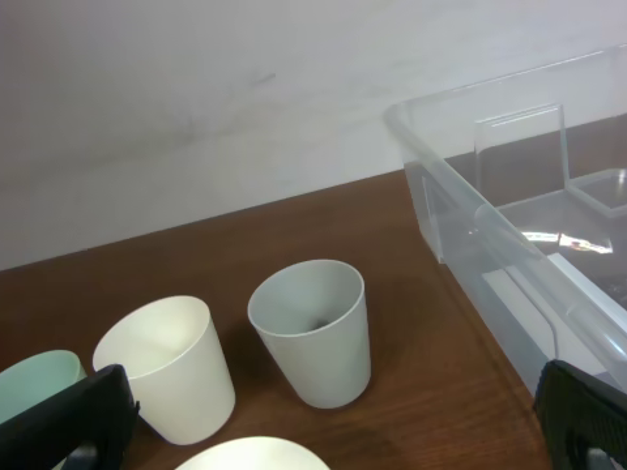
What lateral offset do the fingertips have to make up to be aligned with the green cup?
left by 19.7cm

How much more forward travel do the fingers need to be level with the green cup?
14.5cm

